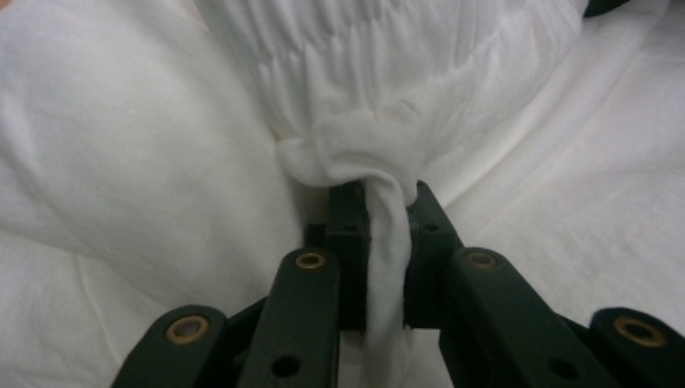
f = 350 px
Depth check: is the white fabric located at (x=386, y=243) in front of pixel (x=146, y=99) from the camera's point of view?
Yep.

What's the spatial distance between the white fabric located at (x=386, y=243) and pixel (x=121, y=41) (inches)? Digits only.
4.6

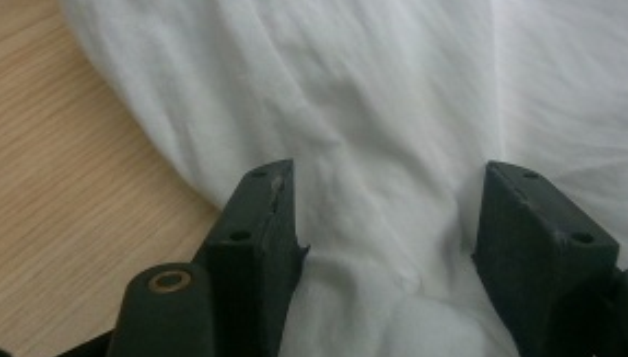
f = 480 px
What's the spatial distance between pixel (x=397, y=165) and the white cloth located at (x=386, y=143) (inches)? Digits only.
0.2

